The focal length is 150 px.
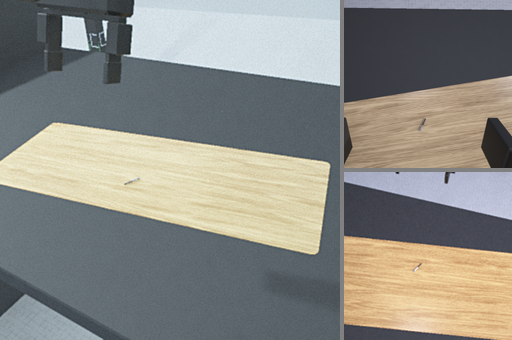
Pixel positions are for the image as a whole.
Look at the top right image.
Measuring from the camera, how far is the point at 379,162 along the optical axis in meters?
0.312

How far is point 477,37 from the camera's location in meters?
0.297

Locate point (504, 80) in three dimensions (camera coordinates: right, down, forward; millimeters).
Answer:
(151, -8, 314)

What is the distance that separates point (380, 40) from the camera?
280 millimetres

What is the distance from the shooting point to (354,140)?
301 mm

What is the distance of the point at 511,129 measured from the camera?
1.082ft

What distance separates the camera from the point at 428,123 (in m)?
0.311

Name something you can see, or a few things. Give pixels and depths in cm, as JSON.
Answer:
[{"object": "bolt", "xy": [422, 125], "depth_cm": 30.6}]

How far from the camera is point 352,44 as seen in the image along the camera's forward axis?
27.5 cm

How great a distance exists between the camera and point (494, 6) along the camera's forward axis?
109.0cm
